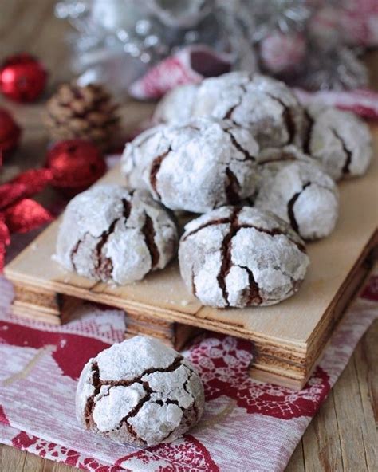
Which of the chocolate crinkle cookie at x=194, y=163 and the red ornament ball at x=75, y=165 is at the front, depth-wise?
the chocolate crinkle cookie
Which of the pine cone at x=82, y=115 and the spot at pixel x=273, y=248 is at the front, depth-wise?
the spot at pixel x=273, y=248
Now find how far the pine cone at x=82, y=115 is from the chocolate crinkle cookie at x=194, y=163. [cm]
14.4 centimeters
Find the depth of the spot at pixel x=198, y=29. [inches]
25.6 inches
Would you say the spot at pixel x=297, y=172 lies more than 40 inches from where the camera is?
no
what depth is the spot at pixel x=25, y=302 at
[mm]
498 millimeters
